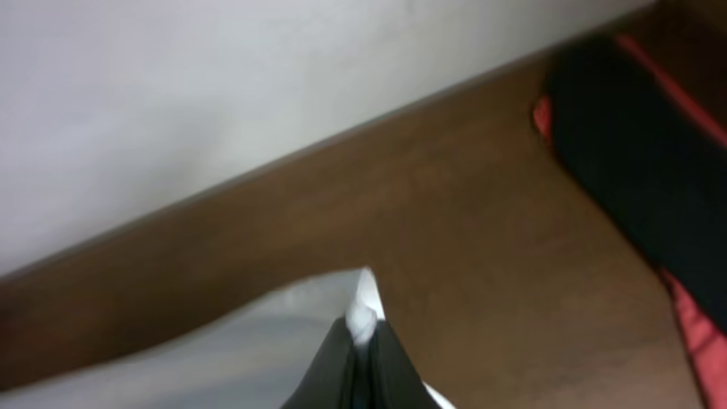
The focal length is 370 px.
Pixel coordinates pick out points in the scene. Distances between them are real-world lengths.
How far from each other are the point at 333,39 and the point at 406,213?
0.24m

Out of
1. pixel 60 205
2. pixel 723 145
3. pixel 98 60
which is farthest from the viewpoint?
pixel 60 205

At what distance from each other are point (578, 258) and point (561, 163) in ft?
0.44

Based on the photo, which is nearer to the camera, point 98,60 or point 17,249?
point 98,60

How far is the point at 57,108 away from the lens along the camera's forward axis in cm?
40.4

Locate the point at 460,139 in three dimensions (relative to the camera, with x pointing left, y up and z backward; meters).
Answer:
(-0.148, 0.094, -0.542)

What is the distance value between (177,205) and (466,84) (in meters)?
0.50

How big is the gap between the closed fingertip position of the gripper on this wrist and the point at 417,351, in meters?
0.36

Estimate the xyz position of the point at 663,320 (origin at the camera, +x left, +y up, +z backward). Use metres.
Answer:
(-0.319, -0.124, -0.384)

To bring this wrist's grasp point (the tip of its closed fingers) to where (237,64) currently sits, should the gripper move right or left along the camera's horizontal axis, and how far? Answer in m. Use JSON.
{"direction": "left", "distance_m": 0.144}

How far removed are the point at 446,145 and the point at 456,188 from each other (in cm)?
7.3

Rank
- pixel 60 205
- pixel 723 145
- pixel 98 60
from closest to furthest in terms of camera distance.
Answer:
pixel 98 60 → pixel 723 145 → pixel 60 205

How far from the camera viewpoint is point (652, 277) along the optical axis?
0.40 metres

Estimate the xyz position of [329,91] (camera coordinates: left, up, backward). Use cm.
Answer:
(4.2, 15.5, -51.2)

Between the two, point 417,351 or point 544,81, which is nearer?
point 417,351

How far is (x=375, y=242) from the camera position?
1.618ft

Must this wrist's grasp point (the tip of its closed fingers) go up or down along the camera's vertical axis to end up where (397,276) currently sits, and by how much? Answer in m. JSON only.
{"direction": "down", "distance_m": 0.058}

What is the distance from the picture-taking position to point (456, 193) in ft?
1.65

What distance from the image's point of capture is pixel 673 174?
0.44m

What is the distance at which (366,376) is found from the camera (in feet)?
0.25

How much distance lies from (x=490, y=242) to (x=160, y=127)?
1.449ft

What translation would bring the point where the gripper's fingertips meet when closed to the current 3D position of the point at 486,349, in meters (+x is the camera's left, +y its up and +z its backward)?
(-0.140, -0.127, -0.310)

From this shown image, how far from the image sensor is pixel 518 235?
0.46m

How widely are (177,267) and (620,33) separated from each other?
0.76 meters

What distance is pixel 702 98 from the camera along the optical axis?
493 millimetres

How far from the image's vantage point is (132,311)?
51.8 centimetres
